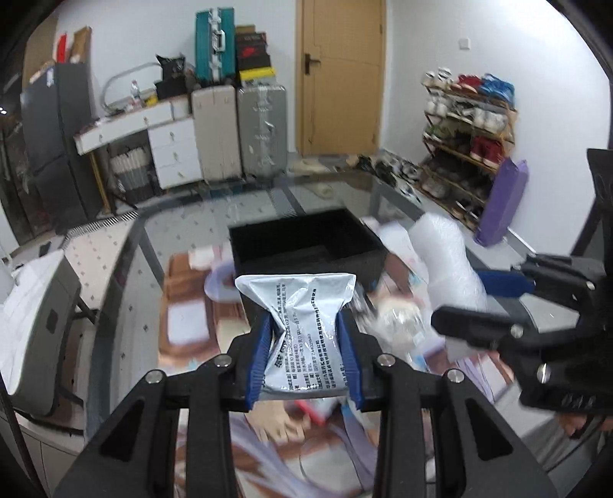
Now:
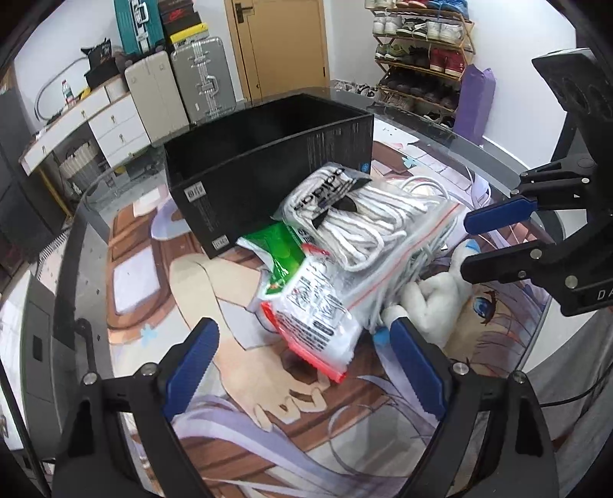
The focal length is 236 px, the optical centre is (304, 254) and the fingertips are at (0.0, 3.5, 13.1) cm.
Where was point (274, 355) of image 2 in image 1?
[281, 401]
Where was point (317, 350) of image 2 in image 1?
[308, 404]
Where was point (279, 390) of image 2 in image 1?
[278, 422]
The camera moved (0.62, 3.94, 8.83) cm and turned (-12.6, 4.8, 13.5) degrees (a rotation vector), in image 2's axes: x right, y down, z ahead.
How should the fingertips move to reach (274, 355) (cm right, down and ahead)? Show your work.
Same point in image 1: (281, 401)
Lens distortion: too large to triangulate
Estimated depth ≈ 13.2 cm
Right of the camera ≈ -1.8 cm
Down from the camera ≈ 6.1 cm
Offset = (right, down, depth) - fingertips = (-1.8, 6.1, 13.2) - (0.0, 3.5, 13.1) = (-1.8, 2.6, 0.1) cm
If I closed now, would that point be between the fingertips? no
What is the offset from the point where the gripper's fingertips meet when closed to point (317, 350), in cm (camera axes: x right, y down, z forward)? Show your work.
Same point in image 1: (308, 404)
Lens distortion: too large to triangulate
Estimated depth ≈ 11.3 cm
Right of the camera ≈ 0.6 cm
Down from the camera ≈ 4.9 cm
Offset = (right, down, depth) - fingertips = (0.6, 4.9, 11.3) - (0.0, 3.5, 13.1) = (0.6, 1.4, -1.8) cm
If I closed now, would that point be between the fingertips? yes
